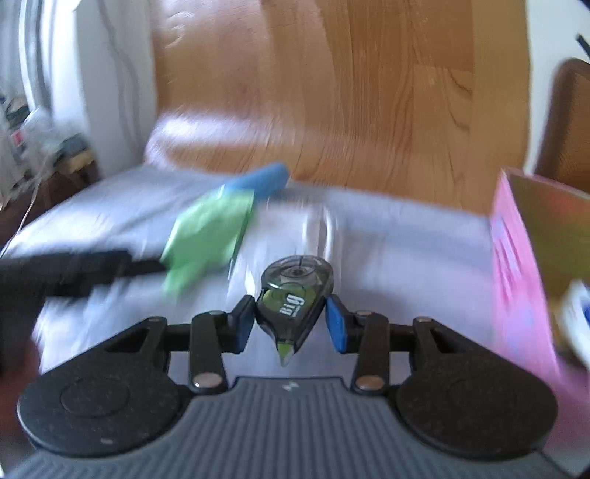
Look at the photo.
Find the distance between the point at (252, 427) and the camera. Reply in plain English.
About 4.5 cm from the camera.

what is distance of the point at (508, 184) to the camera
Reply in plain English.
25.2 cm from the camera.

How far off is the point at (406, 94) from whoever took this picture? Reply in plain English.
The camera is 31.9 cm from the point at (406, 94).

